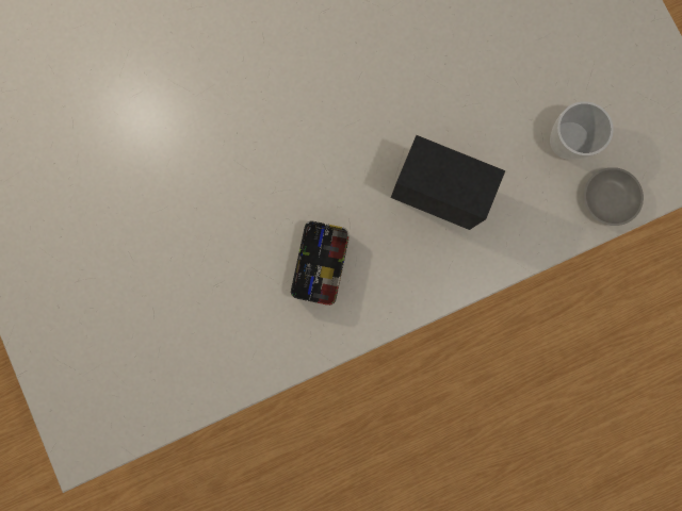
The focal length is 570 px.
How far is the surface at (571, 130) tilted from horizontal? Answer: ~0 degrees
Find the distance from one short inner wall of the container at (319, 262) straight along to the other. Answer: ~10cm
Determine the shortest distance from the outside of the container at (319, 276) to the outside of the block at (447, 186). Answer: ~8cm
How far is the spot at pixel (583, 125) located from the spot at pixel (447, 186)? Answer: ~24cm
